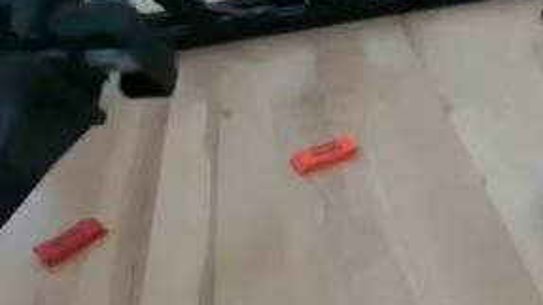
In the comparison between the spot at pixel 483,188 and the spot at pixel 403,273, the closer to the camera is the spot at pixel 403,273.
In this photo, of the spot at pixel 76,84 and the spot at pixel 27,213, the one closer to the camera is the spot at pixel 76,84.
The red eraser at 70,241 sits 427 mm from the camera.
